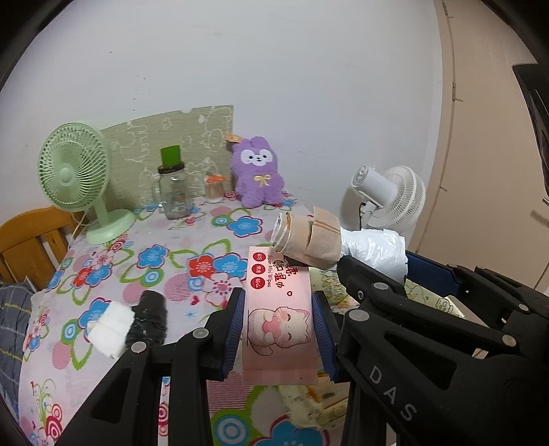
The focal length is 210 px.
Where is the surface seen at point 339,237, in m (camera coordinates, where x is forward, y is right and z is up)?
(0.120, 0.037, 0.002)

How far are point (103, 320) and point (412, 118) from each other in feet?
4.071

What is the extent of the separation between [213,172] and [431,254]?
3.973 ft

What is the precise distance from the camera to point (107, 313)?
226mm

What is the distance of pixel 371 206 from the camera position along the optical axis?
27.86 inches

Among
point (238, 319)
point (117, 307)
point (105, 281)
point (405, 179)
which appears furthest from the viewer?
point (405, 179)

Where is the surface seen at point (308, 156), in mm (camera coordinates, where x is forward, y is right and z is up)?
(697, 112, 291)

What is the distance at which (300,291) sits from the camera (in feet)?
0.397

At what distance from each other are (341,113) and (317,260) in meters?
0.727

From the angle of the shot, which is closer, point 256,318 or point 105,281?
point 256,318

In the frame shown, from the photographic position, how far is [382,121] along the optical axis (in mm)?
698

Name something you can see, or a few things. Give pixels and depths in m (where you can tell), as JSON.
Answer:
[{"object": "counter", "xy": [192, 254], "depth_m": 0.394}, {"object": "small jar", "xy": [213, 188], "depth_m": 0.565}, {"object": "green fan", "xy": [75, 178]}, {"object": "green lid", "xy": [170, 155], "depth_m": 0.433}, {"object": "white folded cloth", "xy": [109, 328], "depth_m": 0.207}, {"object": "purple plush rabbit", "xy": [257, 178], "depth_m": 0.541}]

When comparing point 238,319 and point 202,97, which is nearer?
point 238,319

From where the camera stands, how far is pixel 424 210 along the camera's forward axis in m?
1.001

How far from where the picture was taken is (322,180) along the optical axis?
2.522 feet

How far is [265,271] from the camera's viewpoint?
0.130m

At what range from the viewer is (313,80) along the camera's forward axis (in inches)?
21.34

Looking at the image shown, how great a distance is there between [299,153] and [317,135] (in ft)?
0.301
